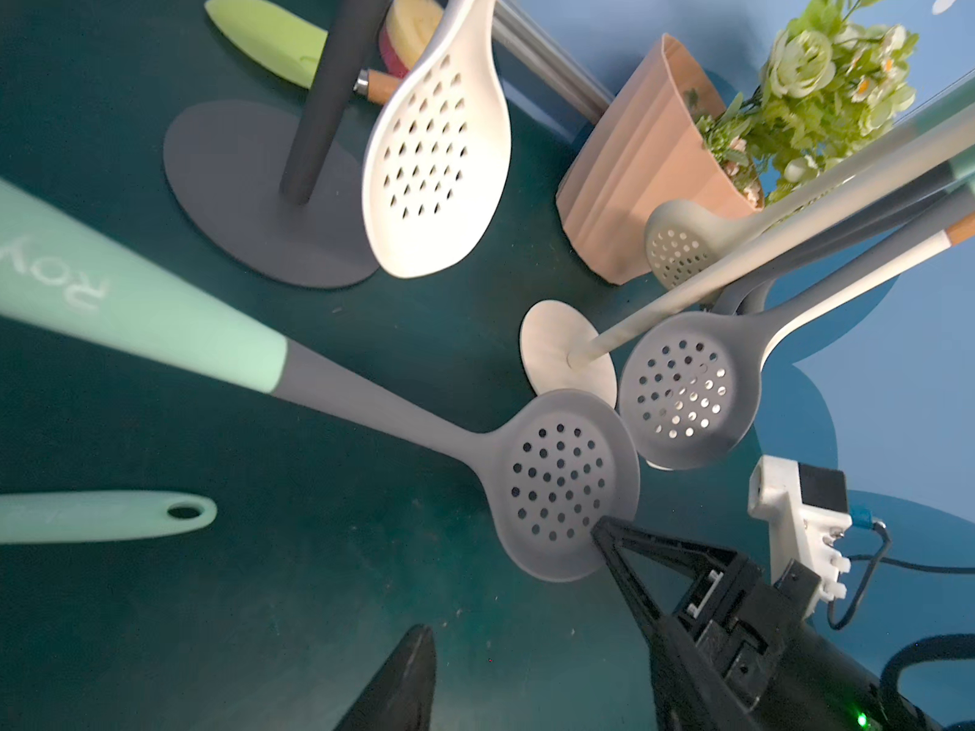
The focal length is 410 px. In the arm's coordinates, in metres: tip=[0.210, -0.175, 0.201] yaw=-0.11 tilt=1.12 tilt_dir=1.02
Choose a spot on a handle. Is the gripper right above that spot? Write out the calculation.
Handle: at (68, 515)
Where the gripper would land: (312, 628)
Error right in the picture ≈ -0.107 m
Error up in the picture ≈ 0.040 m
Picture right, in the arm's axes = (cos(yaw), sin(yaw)) = (cos(-0.11), sin(-0.11)) = (0.994, -0.110)
Picture up, in the arm's axes = (-sin(yaw), cos(yaw)) = (0.110, 0.994)
Move = error right × picture right + error up × picture up = -0.107 × (0.994, -0.110) + 0.040 × (0.110, 0.994) = (-0.102, 0.052) m
Goal = tip + move = (0.210, -0.175) + (-0.102, 0.052) = (0.108, -0.123) m
Length of the move = √((-0.102)² + 0.052²) = 0.114 m
Lined up (within 0.02 m)? 0.114 ≥ 0.02, so no
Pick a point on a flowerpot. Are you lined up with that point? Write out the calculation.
Flowerpot: at (642, 164)
Where the gripper would land: (312, 628)
Error right in the picture ≈ 0.179 m
Error up in the picture ≈ 0.386 m
Picture right, in the arm's axes = (cos(yaw), sin(yaw)) = (cos(-0.11), sin(-0.11)) = (0.994, -0.110)
Picture up, in the arm's axes = (-sin(yaw), cos(yaw)) = (0.110, 0.994)
Move = error right × picture right + error up × picture up = 0.179 × (0.994, -0.110) + 0.386 × (0.110, 0.994) = (0.220, 0.364) m
Goal = tip + move = (0.210, -0.175) + (0.220, 0.364) = (0.430, 0.189) m
Length of the move = √(0.220² + 0.364²) = 0.425 m
Lined up (within 0.02 m)? 0.425 ≥ 0.02, so no
